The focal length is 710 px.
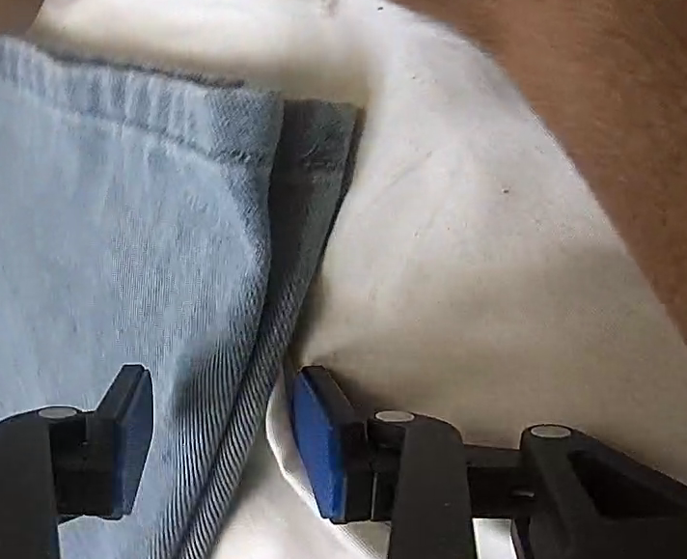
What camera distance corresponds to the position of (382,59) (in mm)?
144

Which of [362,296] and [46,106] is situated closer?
[362,296]

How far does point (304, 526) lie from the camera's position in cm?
13.6

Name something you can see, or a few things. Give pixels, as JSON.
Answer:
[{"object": "jeans", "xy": [92, 216]}]

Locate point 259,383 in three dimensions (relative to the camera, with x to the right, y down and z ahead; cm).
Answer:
(-1.6, 2.0, 13.4)

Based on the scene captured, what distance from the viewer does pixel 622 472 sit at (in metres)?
0.084

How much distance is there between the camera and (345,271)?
0.142 metres

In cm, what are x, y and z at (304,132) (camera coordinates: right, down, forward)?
(-0.8, -3.1, 14.7)

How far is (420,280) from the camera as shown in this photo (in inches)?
5.23

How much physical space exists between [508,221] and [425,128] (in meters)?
0.026

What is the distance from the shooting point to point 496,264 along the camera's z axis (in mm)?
124

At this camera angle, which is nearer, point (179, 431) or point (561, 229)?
point (561, 229)

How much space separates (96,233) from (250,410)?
0.219 feet

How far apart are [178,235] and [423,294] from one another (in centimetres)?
5.4

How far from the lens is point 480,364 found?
0.123 meters

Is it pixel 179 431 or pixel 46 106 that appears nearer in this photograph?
pixel 179 431

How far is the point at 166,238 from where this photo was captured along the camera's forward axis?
152 millimetres

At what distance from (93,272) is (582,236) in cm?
11.5
